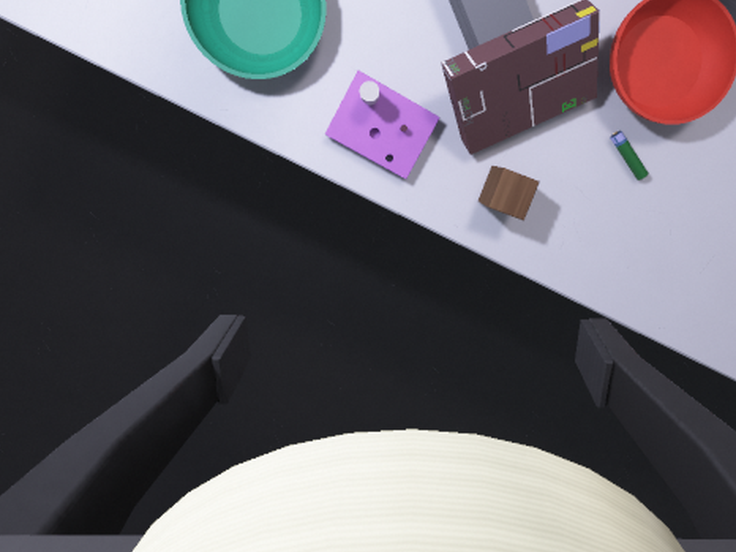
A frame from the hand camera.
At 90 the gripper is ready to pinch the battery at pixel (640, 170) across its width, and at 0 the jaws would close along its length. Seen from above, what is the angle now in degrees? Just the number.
53

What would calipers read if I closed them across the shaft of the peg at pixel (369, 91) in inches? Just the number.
0.6

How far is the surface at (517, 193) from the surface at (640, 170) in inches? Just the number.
4.7

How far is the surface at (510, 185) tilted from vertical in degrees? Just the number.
90

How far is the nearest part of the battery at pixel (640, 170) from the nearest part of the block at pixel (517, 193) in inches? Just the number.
3.1

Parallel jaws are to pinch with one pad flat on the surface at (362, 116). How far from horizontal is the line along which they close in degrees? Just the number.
90

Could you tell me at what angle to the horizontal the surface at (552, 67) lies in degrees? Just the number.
43

